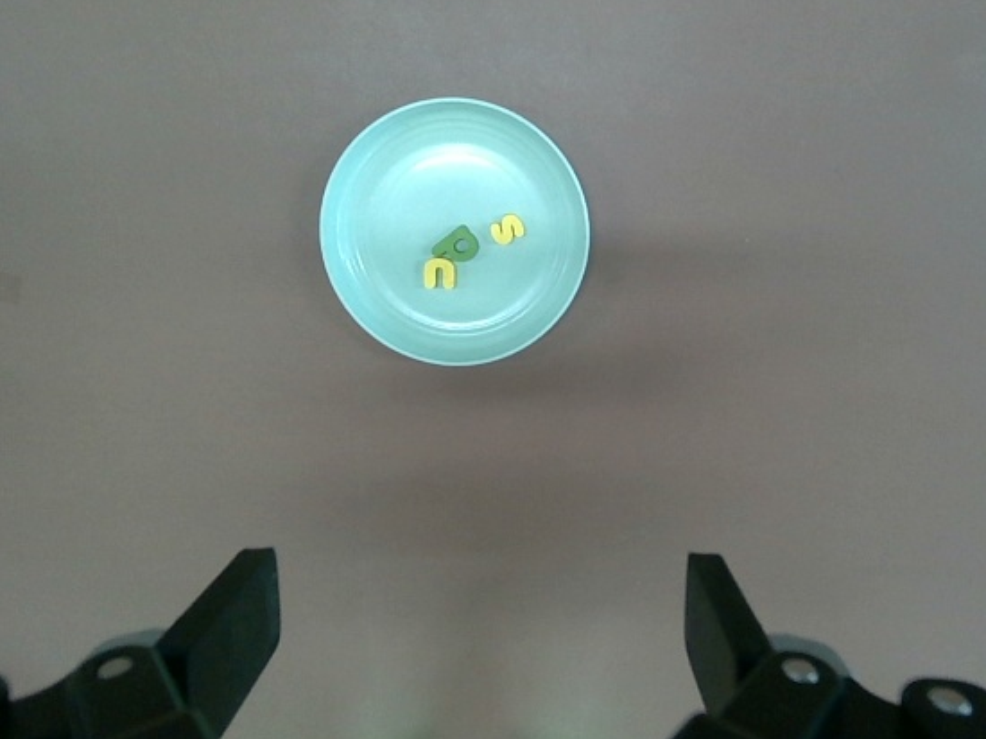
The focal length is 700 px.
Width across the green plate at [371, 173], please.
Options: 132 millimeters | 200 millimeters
200 millimeters
